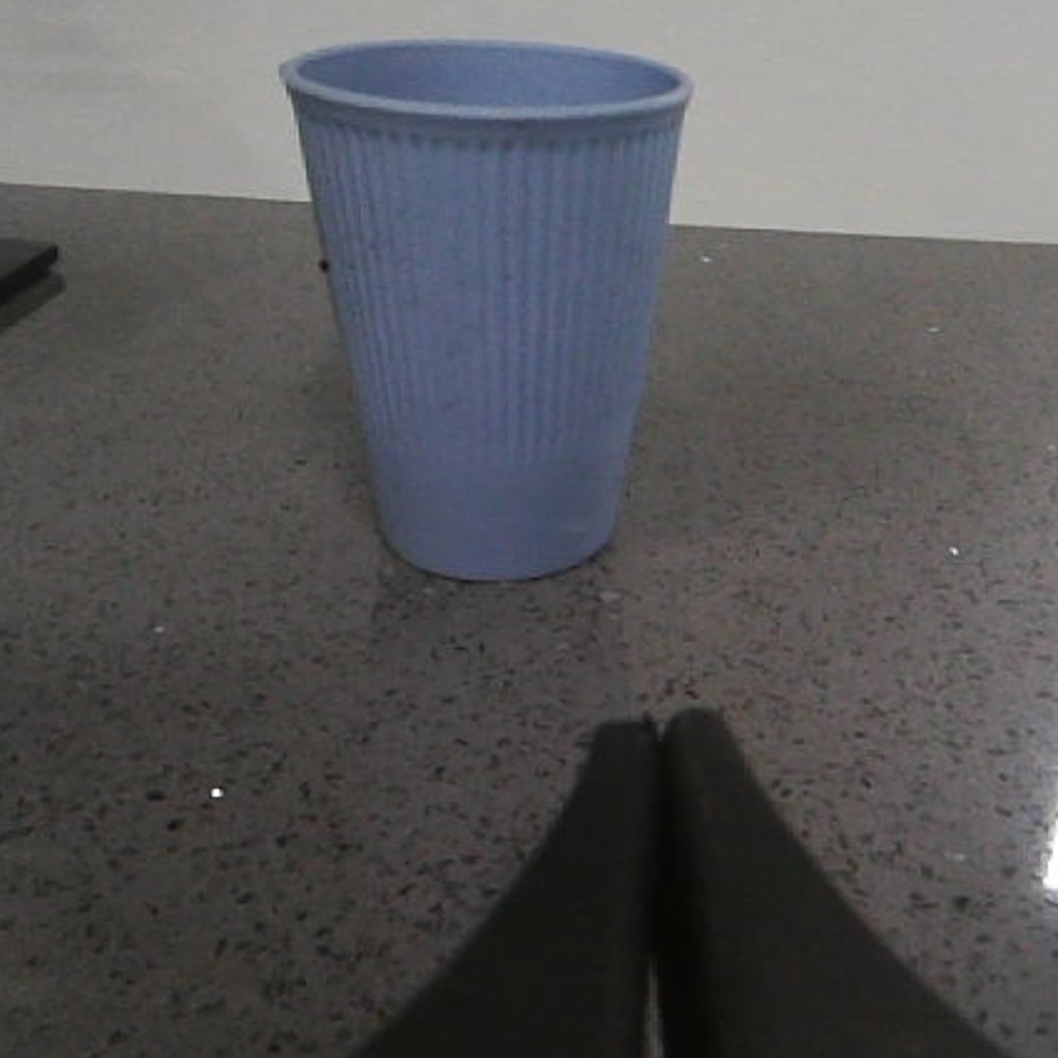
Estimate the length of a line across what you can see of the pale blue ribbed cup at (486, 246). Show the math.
Real size: about 12.4 cm
Opposite edges: (486, 43), (486, 578)
Size in pixels = 578 - 43 = 535 px
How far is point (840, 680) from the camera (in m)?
0.253
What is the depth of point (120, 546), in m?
0.284
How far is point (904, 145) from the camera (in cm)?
53.9
